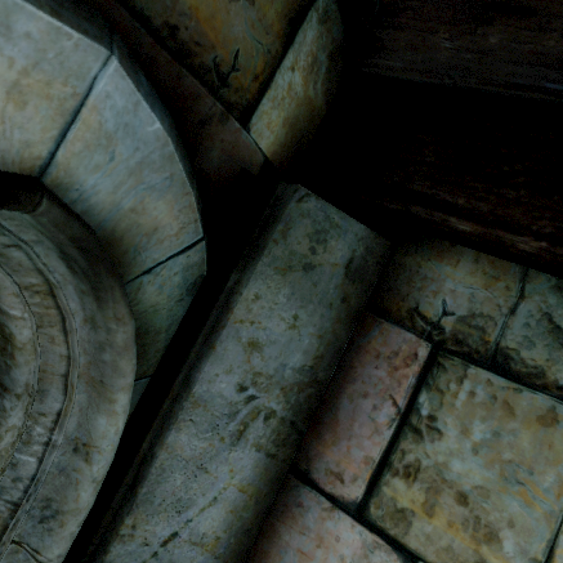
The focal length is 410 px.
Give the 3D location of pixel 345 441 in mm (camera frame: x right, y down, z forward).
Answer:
(162, 391, 1024)

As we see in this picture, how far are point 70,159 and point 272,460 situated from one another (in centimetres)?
74

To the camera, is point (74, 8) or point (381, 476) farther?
point (381, 476)

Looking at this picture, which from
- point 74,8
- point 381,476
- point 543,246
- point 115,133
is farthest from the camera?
point 381,476

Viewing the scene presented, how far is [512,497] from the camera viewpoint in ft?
2.82

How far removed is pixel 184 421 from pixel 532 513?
74cm

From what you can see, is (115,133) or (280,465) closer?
(115,133)

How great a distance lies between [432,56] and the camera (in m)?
1.05

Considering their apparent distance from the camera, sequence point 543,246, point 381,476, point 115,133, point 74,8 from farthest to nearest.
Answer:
point 381,476 → point 543,246 → point 115,133 → point 74,8

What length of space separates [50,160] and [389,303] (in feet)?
2.64

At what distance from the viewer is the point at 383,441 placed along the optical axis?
99cm

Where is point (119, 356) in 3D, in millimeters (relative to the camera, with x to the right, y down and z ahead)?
(-314, 144, 832)

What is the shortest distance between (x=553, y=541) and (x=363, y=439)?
0.41 meters

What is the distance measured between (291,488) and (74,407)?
543 mm

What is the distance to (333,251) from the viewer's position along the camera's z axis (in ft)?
3.16

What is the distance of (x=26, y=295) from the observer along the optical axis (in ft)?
2.64

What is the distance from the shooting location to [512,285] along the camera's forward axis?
3.16ft

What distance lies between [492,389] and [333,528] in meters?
0.49

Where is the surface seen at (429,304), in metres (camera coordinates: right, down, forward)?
(0.38, 0.06, 1.03)

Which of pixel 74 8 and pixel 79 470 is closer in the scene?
pixel 74 8

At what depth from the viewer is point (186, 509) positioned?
91 cm

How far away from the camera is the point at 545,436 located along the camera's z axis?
86 centimetres

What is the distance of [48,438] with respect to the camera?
919 millimetres
